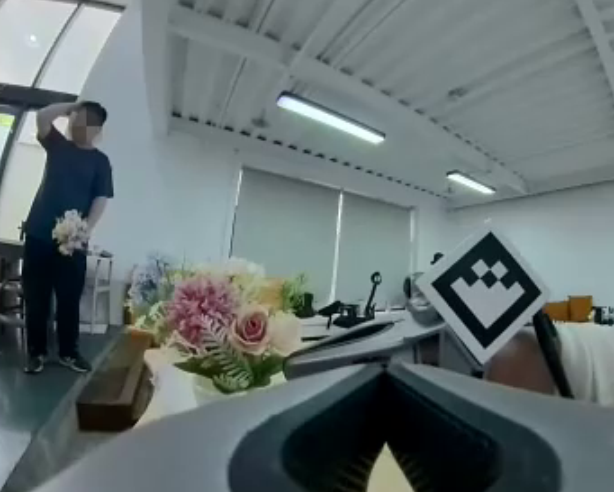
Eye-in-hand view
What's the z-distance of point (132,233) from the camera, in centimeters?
About 329.0 centimeters.

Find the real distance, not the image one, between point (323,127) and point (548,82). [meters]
About 2.610 meters.

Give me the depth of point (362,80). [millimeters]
About 2290 millimeters.

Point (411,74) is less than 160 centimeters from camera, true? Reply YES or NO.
NO.

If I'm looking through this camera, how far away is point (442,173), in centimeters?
About 417.5 centimeters.

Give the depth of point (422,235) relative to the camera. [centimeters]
About 488.6 centimeters.

